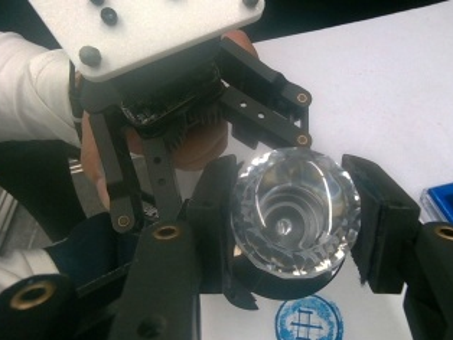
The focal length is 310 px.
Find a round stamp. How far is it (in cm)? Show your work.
Position in the image: (308, 320)
Edges: (276, 320), (341, 320)
Size in pixels = 341 - 276 = 65 px
Physical size ≈ 4.1 cm
Depth = focal length * physical size / size in pixels = 310 * 4.1 / 65 = 19.6 cm
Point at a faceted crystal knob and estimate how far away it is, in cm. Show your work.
Position in the image: (295, 196)
Edges: (295, 149), (295, 277)
Size in pixels = 277 - 149 = 128 px
Physical size ≈ 3.6 cm
Depth = focal length * physical size / size in pixels = 310 * 3.6 / 128 = 8.7 cm
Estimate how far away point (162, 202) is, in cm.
14.1
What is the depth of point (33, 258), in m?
0.28
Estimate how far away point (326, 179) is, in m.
0.09
